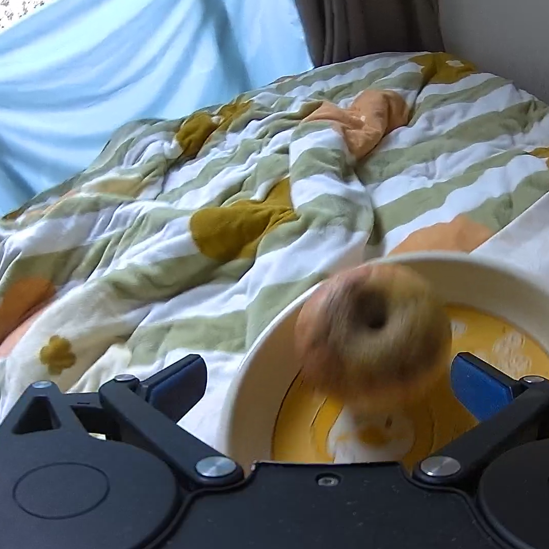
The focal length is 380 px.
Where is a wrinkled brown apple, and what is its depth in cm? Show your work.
Pixel: (371, 332)
Edges: (301, 362), (445, 314)
Apparent size = √((445 - 301)² + (362 - 314)²) = 152 px
Real size ≈ 6.6 cm
Distance from the camera = focal length × real size / apparent size = 380 × 6.6 / 152 = 16.5 cm
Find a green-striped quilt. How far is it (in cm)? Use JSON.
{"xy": [201, 221], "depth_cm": 55.6}
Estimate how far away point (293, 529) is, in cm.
4.7
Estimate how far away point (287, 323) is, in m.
0.204
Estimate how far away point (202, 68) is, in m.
1.106
